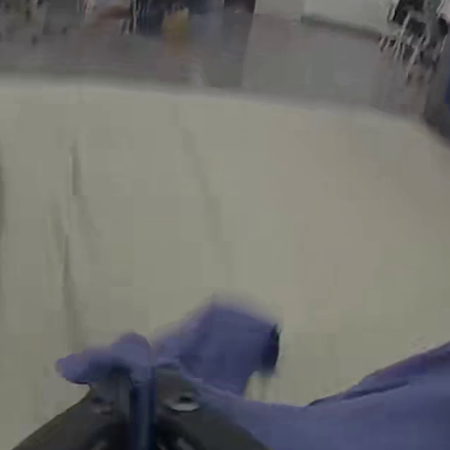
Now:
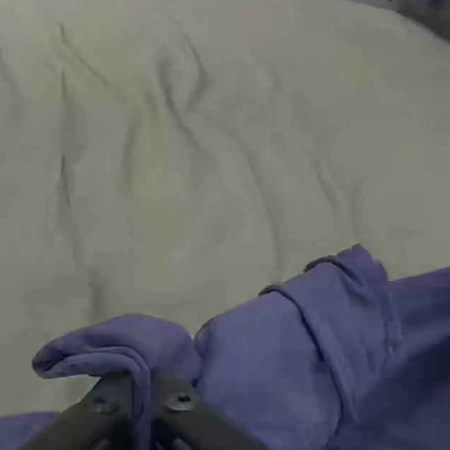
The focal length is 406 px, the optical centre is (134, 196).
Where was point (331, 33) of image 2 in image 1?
[356, 169]
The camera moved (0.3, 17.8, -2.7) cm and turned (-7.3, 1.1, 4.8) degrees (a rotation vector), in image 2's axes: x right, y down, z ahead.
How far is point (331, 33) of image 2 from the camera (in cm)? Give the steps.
In image 1: (356, 169)
Lens distortion: too large to triangulate
Estimated depth ≈ 83.6 cm
